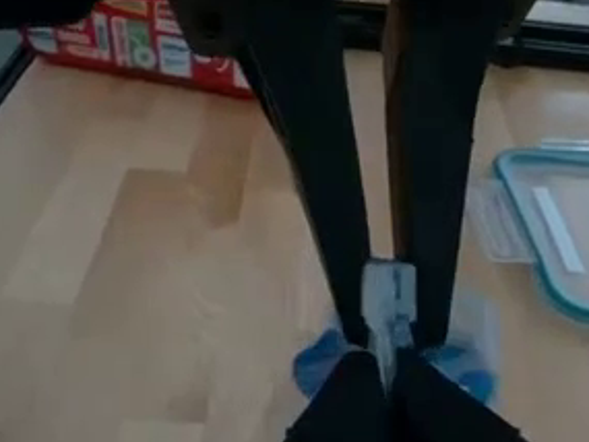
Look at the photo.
Question: The surface at (x=404, y=124) or the surface at (x=23, y=323): which one is nearer the camera?
A: the surface at (x=23, y=323)
B: the surface at (x=404, y=124)
Answer: B: the surface at (x=404, y=124)

Question: Is the surface at (x=490, y=296) nearer to the camera than the surface at (x=244, y=133), or the other way round?
A: the surface at (x=490, y=296)
B: the surface at (x=244, y=133)
Answer: A: the surface at (x=490, y=296)

Question: Depth of the surface at (x=244, y=358) from the viewer?
A: 14 inches
B: 63 inches
C: 30 inches
D: 131 inches
Answer: A: 14 inches

Question: Which sits further from the lens, the surface at (x=251, y=418) or the surface at (x=286, y=300)?
A: the surface at (x=251, y=418)
B: the surface at (x=286, y=300)
Answer: B: the surface at (x=286, y=300)

